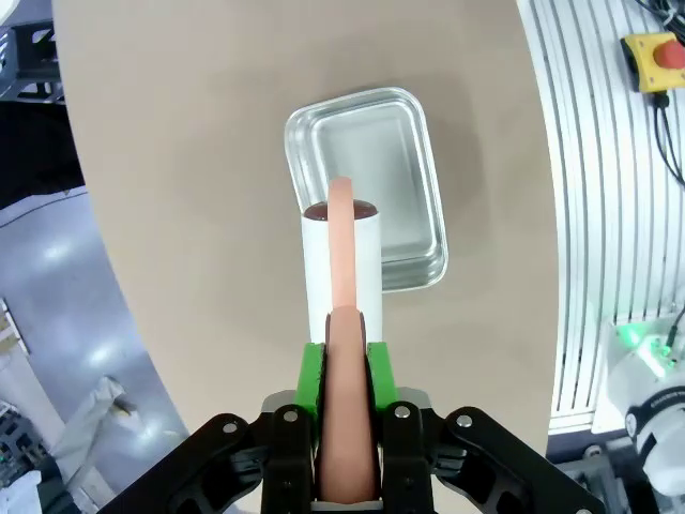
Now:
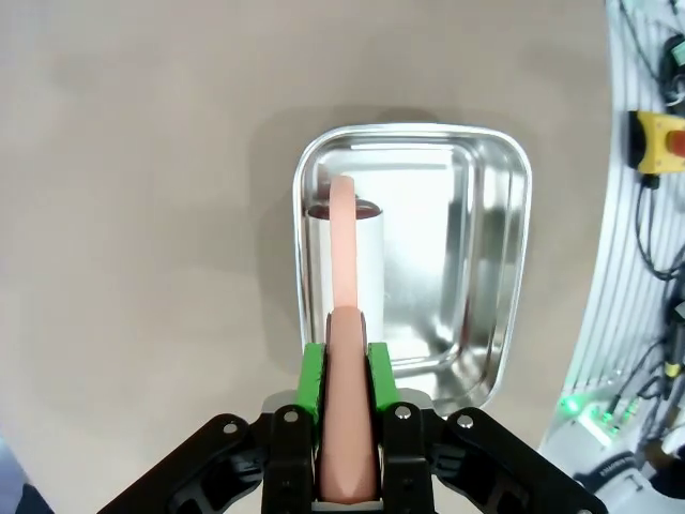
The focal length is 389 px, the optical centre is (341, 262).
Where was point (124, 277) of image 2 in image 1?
[221, 214]
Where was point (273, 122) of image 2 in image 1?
[285, 112]
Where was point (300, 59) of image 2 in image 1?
[292, 74]
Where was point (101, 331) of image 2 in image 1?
[210, 250]
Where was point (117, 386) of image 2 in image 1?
[220, 287]
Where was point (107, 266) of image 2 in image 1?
[210, 209]
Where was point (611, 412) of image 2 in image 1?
[670, 346]
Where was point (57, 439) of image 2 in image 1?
[182, 338]
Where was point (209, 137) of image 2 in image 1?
[254, 127]
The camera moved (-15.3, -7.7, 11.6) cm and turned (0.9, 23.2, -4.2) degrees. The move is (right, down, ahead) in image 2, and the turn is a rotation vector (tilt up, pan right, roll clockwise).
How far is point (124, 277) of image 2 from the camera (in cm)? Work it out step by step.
Match in image 1: (221, 214)
Lens distortion: too large to triangulate
Estimated depth ≈ 23.5 cm
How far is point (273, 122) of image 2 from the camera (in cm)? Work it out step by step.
Match in image 1: (285, 112)
Lens distortion: too large to triangulate
Estimated depth ≈ 21.7 cm
